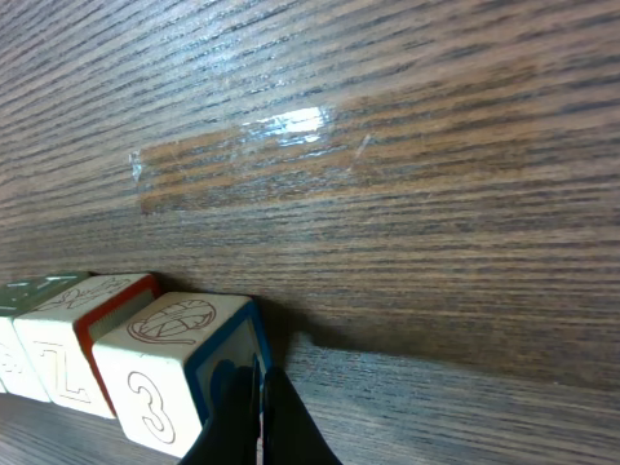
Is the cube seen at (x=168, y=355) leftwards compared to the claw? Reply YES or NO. YES
